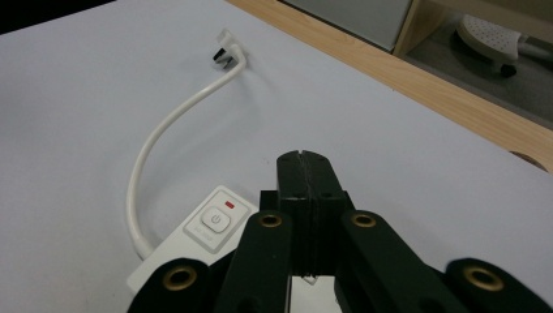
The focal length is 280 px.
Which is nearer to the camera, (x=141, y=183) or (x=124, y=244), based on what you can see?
(x=124, y=244)

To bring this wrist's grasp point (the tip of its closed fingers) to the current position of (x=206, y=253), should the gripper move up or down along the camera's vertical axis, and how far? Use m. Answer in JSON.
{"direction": "down", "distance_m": 0.053}

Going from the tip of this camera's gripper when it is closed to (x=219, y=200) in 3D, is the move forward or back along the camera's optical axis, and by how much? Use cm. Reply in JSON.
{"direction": "forward", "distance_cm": 8.3}

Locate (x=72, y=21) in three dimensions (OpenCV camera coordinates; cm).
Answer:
(-28.1, -18.6, 38.8)

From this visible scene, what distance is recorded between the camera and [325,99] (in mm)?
305

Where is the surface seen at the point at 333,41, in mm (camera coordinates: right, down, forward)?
(85, -171, 421)

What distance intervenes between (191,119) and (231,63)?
0.331 ft

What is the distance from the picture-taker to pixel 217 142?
0.859 feet

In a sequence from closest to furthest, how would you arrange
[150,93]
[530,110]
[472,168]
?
[472,168], [150,93], [530,110]

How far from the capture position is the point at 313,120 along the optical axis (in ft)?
0.93

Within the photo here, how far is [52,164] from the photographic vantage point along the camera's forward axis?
24.0 centimetres

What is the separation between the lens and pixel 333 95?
30.9cm

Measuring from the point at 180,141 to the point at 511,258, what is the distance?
0.28 meters

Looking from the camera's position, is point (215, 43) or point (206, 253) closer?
point (206, 253)

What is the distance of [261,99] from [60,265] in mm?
217

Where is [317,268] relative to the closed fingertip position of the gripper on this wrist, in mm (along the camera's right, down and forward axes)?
(3, 25, -33)

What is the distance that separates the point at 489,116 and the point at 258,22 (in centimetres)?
32.0

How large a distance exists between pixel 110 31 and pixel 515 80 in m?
1.77

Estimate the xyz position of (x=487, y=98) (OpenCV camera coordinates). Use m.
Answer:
(0.983, -0.269, 1.310)

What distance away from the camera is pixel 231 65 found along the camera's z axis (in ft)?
1.11

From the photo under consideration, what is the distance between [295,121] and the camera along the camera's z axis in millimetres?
283

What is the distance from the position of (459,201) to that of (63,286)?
297 mm

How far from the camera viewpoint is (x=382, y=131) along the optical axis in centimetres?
27.9

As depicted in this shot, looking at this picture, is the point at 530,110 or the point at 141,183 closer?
the point at 141,183

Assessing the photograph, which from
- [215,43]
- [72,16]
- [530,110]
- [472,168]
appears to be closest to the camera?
[472,168]

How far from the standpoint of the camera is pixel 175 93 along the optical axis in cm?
30.2

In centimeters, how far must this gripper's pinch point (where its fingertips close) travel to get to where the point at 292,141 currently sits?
15.5
